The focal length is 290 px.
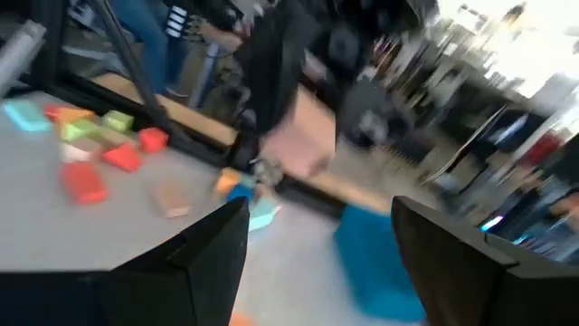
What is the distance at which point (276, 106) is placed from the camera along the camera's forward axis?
153mm

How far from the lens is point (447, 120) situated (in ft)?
12.273

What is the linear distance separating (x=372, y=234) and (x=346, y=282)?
0.139 meters

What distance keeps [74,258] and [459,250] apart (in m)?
0.358

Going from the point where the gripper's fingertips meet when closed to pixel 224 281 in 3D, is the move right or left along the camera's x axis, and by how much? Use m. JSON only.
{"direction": "left", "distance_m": 0.028}

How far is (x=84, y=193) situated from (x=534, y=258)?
421 millimetres

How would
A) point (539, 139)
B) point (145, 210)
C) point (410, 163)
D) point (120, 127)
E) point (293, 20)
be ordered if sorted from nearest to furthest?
1. point (293, 20)
2. point (145, 210)
3. point (120, 127)
4. point (539, 139)
5. point (410, 163)

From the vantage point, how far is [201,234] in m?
0.074

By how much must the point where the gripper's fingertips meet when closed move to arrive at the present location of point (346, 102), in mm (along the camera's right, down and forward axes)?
(28, -59, 87)

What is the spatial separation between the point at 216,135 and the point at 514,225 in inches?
77.70

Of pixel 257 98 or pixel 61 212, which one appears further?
pixel 61 212

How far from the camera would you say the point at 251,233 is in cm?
46.0

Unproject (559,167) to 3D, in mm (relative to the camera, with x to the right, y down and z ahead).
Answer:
(2296, 27, 2474)

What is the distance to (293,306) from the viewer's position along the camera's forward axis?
382 mm

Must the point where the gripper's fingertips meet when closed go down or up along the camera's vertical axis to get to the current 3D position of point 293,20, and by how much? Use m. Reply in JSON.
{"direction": "up", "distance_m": 0.101}

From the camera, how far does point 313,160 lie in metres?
0.154

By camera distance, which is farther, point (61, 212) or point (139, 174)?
point (139, 174)

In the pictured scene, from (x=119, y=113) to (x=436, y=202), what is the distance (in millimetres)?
3682

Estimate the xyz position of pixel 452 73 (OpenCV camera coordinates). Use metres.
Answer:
(2.023, -1.109, 3.606)

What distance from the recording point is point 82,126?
17.40 inches

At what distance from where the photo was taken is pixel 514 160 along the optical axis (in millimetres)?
3189

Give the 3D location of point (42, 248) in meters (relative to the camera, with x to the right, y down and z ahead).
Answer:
(-0.247, 0.085, 0.294)

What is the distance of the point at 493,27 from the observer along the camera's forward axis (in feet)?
10.844

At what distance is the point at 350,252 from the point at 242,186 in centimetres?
21.0

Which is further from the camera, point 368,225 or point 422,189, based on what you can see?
point 422,189

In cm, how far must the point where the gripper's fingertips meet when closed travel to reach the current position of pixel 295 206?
47.9

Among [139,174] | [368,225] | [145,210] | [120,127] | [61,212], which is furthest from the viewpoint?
[368,225]
